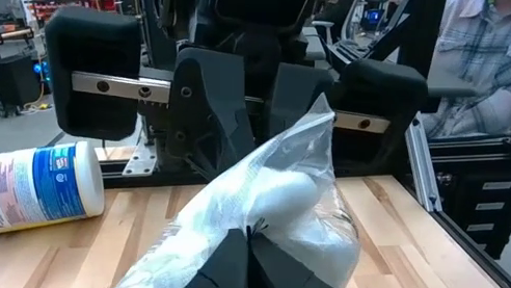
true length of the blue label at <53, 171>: 91 mm
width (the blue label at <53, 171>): 50 mm
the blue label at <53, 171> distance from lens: 425 mm
